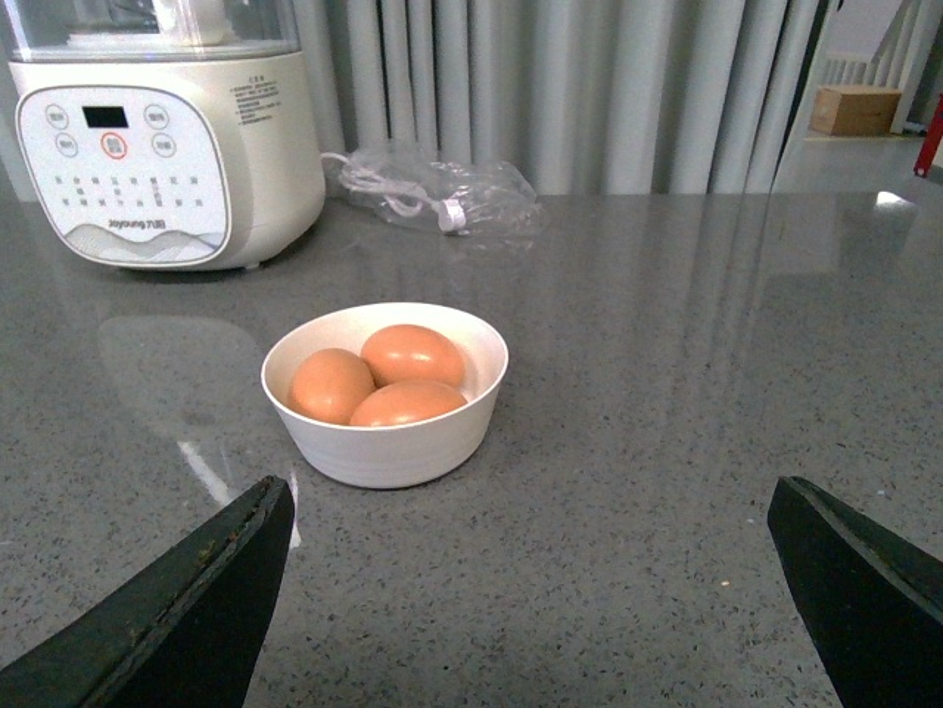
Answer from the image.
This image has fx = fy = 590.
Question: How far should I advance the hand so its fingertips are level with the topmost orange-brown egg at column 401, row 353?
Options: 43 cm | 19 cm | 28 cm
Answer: 19 cm

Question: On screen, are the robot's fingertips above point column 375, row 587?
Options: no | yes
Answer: yes

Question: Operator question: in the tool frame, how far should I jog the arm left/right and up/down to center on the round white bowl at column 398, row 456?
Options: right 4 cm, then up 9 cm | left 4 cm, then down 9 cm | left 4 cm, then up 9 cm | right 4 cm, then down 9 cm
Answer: left 4 cm, then down 9 cm

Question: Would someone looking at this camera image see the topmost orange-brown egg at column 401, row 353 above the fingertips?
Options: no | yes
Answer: yes

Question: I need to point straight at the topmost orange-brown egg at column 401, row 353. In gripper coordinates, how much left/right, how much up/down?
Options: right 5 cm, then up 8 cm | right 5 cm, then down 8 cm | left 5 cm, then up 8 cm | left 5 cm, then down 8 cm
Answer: left 5 cm, then down 8 cm

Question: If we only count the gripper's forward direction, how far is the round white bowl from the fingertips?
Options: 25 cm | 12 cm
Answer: 12 cm

